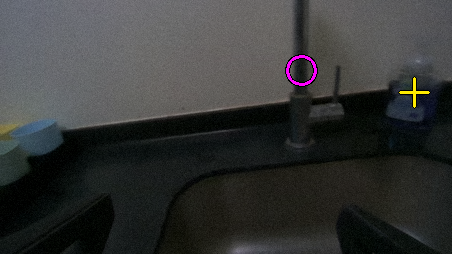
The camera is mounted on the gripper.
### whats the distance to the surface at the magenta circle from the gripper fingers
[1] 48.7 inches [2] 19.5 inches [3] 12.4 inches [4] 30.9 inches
3

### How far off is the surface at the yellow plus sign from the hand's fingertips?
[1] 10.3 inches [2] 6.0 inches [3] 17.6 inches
3

